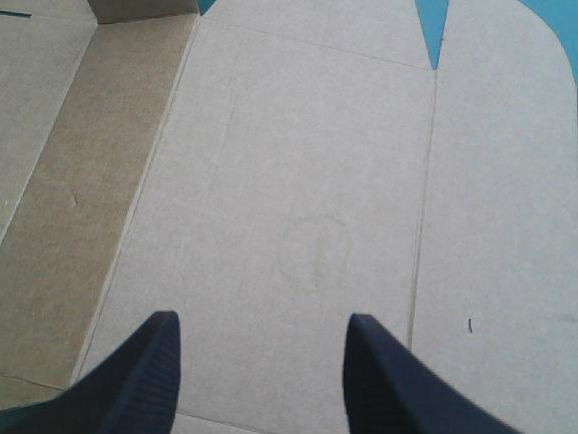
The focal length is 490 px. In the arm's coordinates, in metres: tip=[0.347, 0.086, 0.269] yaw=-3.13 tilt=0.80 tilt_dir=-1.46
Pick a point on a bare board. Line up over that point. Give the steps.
Bare board: at (319, 200)
Going straight down, the gripper lands at: (287, 405)
Error right in the image ≈ 0.024 m
Error up in the image ≈ 0.130 m
Image right, in the arm's axes = (cos(yaw), sin(yaw)) = (cos(-3.13), sin(-3.13)) = (-1.000, -0.012)
Image up, in the arm's axes = (-sin(yaw), cos(yaw)) = (0.012, -1.000)
Move = error right × image right + error up × image up = 0.024 × (-1.000, -0.012) + 0.130 × (0.012, -1.000) = (-0.022, -0.130) m
New position = tip + move = (0.347, 0.086) + (-0.022, -0.130) = (0.325, -0.044) m
Length of the move = √((-0.022)² + (-0.130)²) = 0.132 m
Lined up already (within 0.02 m)? 0.132 ≥ 0.02, so no
